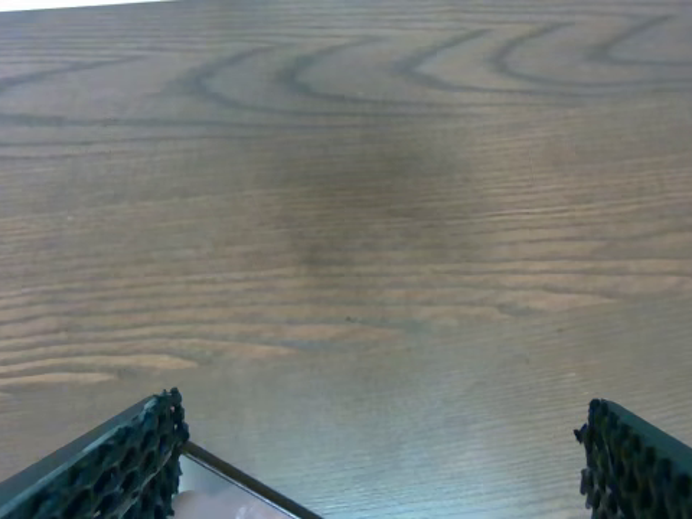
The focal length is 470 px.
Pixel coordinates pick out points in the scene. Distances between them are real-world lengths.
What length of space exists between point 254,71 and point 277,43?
0.123 ft

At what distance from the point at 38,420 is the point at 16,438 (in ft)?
0.058

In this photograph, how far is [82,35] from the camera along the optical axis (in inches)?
18.21

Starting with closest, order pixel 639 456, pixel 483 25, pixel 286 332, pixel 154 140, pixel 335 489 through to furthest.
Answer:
pixel 639 456, pixel 335 489, pixel 286 332, pixel 154 140, pixel 483 25

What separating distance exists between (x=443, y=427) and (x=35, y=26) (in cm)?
51.4

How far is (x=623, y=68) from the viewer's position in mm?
442

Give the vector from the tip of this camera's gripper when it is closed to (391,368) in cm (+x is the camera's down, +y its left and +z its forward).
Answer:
(5.2, -2.7, 27.3)

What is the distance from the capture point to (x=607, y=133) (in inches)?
16.60

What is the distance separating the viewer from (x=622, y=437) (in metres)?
0.076

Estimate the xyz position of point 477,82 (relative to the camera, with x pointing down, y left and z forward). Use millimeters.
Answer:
(-170, -128, 440)

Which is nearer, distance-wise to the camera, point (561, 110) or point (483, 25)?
point (561, 110)

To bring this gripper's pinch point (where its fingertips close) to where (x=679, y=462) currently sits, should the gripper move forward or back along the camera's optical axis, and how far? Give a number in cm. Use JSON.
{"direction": "back", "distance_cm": 3.2}

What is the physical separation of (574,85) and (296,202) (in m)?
0.294

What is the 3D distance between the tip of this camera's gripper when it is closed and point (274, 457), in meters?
0.288

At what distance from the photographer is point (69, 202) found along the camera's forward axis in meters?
0.414

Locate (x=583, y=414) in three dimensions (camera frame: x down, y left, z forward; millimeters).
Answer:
(123, -188, 352)

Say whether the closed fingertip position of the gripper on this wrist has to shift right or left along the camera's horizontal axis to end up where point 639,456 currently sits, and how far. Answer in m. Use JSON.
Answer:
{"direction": "right", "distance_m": 0.038}

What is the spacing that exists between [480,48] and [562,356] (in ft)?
0.999

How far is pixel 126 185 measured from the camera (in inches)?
16.46

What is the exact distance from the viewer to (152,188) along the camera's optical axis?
417mm

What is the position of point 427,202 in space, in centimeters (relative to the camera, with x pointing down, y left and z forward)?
(-5.0, -7.2, 40.6)

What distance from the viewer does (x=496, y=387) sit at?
36.1 centimetres

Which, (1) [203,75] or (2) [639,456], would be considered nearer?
(2) [639,456]

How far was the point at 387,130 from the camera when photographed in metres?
0.427

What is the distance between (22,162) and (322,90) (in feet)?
0.866

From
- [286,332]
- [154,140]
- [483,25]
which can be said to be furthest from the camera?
[483,25]
